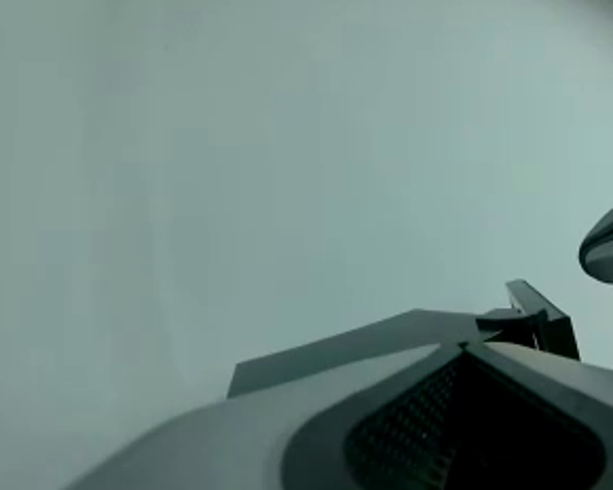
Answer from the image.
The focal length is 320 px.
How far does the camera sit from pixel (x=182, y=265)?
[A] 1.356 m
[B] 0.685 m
[B] 0.685 m
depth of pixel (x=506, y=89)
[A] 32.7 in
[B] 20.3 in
[A] 32.7 in
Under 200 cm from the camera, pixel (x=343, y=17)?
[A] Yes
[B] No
[A] Yes
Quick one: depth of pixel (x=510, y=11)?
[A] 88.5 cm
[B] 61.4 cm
[A] 88.5 cm
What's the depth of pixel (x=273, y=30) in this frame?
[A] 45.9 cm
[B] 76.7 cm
[B] 76.7 cm
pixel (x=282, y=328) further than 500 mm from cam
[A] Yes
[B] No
[A] Yes
